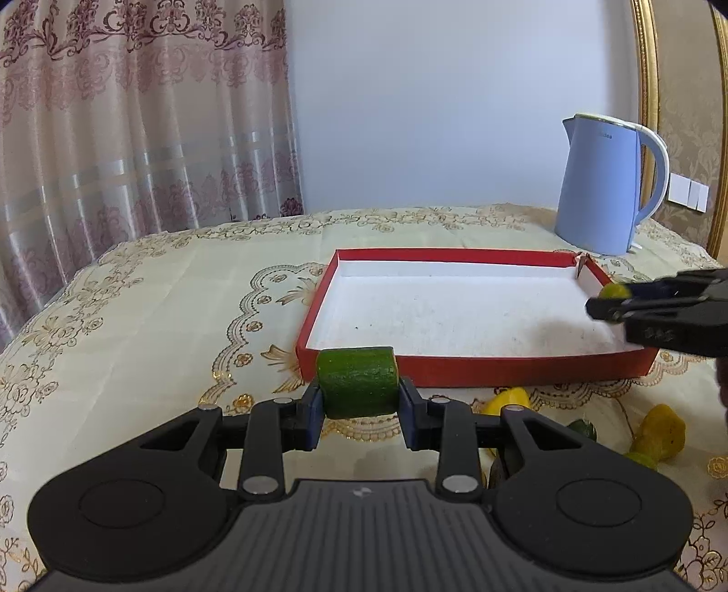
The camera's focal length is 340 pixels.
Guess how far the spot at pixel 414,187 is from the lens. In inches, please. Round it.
47
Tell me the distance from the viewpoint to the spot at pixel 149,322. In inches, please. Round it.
14
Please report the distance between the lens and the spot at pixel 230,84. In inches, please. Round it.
36
